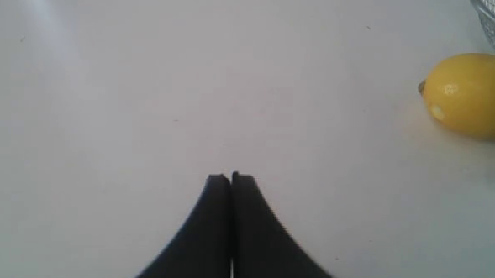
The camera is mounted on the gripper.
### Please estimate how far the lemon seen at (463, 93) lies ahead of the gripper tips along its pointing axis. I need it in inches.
5.6 inches.

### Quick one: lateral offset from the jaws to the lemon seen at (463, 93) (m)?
0.147 meters to the right.

